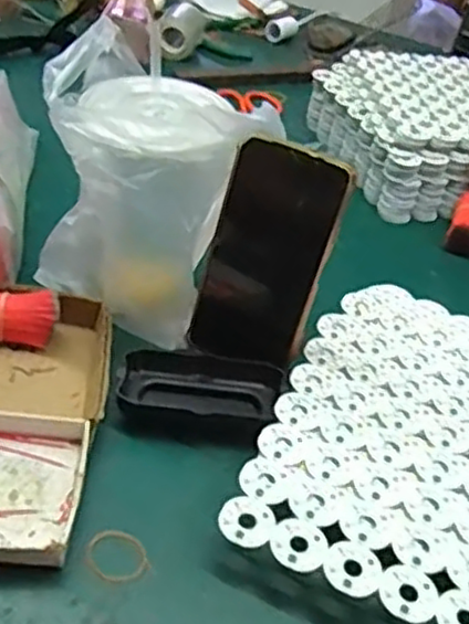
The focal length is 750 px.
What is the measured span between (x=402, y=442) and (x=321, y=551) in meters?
0.101

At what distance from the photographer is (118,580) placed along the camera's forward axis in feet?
1.366

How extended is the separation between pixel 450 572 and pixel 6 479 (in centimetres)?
26.0

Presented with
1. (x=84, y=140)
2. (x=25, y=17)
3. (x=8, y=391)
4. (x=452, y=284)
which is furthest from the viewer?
(x=25, y=17)

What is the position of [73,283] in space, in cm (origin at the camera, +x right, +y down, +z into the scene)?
(-12.7, -2.3, 59.0)

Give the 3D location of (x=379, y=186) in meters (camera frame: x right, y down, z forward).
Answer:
(0.141, -0.122, 0.734)

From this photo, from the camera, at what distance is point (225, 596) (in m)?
0.424

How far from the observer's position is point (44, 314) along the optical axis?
1.711ft

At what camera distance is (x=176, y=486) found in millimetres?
472

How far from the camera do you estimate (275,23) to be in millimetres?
1008

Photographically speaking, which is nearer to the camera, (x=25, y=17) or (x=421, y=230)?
(x=421, y=230)

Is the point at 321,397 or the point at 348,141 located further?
the point at 348,141

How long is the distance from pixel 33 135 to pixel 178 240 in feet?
1.013

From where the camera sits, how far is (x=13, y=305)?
1.695 feet

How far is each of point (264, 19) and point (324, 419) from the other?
0.719 m

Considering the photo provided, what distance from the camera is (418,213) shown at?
28.96 inches

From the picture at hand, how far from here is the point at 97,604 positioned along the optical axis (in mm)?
404

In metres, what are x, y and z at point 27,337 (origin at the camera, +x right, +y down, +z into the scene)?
(-0.144, 0.018, 0.521)

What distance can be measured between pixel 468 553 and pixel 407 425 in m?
0.091

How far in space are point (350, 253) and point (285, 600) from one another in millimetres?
329

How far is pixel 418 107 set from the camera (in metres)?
0.761

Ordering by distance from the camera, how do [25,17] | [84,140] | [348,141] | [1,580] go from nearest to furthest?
[1,580] < [84,140] < [348,141] < [25,17]
